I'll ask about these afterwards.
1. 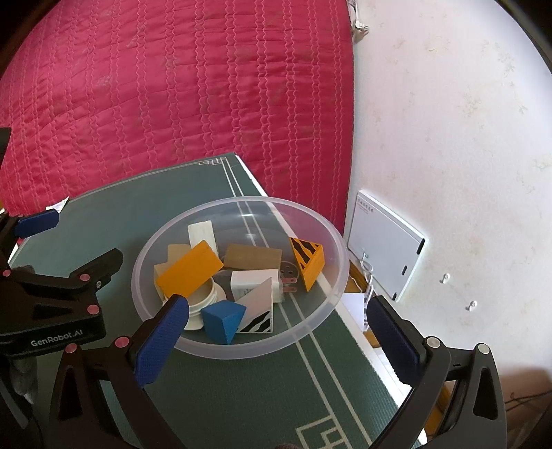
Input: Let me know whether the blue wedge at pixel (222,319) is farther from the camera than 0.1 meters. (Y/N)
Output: Y
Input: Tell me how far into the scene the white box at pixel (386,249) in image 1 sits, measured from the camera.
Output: 0.786 meters
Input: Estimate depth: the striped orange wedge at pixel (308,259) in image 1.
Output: 0.199 meters
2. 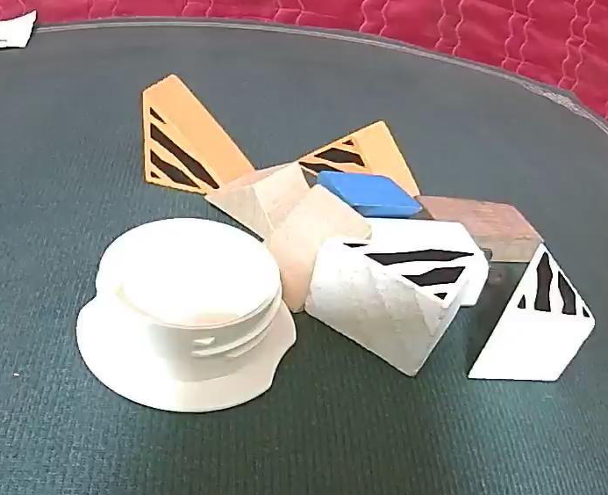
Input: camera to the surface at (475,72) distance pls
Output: 0.558 meters
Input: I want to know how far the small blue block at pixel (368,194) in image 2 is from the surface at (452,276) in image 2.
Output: 0.049 meters
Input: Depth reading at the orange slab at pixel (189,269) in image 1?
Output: 0.175 meters
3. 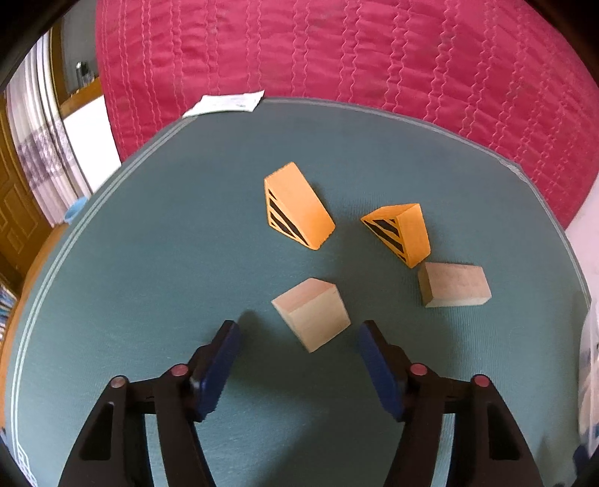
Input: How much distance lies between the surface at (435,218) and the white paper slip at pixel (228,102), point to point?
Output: 0.415 meters
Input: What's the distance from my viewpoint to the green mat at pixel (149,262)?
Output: 0.151 meters
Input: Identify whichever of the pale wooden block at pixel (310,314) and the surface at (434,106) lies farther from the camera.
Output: the surface at (434,106)
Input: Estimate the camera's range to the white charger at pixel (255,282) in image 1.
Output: 0.180 meters
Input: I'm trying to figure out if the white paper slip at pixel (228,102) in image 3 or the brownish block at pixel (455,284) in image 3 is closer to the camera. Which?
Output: the brownish block
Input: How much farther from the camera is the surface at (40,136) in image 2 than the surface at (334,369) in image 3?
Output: 0.147 meters
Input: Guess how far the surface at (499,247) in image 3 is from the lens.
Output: 0.174 meters
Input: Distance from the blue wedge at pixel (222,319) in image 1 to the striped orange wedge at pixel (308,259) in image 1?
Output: 0.096 meters
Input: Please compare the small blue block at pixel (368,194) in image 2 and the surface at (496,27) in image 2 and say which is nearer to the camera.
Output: the small blue block at pixel (368,194) in image 2
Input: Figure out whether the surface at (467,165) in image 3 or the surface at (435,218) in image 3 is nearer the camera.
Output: the surface at (435,218) in image 3
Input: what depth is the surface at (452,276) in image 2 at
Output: 0.159 meters
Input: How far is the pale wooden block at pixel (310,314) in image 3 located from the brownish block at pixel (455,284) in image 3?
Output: 0.102 meters
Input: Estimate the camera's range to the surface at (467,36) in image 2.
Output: 0.642 meters
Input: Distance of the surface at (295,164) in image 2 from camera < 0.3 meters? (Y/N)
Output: Y
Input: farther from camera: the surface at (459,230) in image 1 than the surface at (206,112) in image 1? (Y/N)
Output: N
